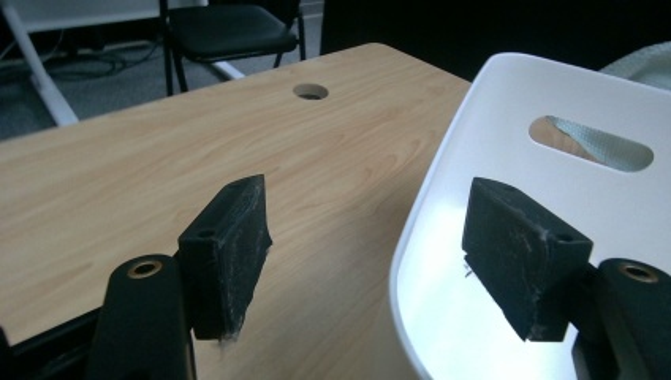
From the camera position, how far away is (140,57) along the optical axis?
180.7cm

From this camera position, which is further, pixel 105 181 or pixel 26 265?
pixel 105 181

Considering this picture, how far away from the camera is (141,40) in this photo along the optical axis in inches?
74.94

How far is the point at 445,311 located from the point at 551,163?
0.138m

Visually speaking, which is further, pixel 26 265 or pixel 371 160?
pixel 371 160

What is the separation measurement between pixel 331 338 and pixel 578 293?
183mm

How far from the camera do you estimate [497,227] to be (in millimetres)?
87

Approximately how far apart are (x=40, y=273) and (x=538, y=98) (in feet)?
1.220

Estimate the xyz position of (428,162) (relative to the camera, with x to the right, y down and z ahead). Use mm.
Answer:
(106, -31, 387)

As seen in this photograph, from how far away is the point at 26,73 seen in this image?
150.9 centimetres

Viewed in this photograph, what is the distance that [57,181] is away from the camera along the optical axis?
11.95 inches

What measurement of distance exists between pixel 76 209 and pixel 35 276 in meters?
0.064

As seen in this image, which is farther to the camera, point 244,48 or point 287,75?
point 244,48

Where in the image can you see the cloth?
(602,146)

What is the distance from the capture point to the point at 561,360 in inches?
8.81

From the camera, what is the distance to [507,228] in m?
0.083

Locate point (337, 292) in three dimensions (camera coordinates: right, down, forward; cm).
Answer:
(0.3, 7.5, 25.3)

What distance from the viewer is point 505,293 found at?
0.276 feet
